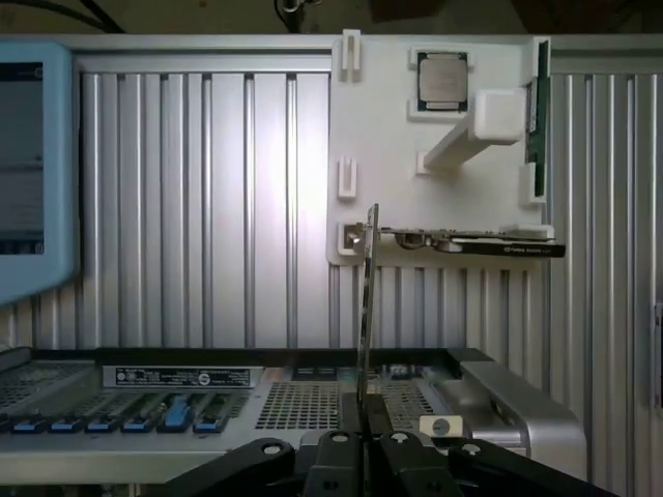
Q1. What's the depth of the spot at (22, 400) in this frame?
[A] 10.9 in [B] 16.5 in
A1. [A] 10.9 in

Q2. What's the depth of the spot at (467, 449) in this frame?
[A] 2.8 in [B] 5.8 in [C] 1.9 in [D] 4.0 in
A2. [D] 4.0 in

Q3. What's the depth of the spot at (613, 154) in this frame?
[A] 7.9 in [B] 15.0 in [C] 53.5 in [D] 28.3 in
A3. [B] 15.0 in

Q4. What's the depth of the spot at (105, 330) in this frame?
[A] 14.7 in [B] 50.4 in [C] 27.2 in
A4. [A] 14.7 in

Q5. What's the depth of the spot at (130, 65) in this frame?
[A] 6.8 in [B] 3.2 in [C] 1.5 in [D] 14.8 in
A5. [D] 14.8 in

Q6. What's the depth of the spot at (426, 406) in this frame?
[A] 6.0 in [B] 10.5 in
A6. [B] 10.5 in

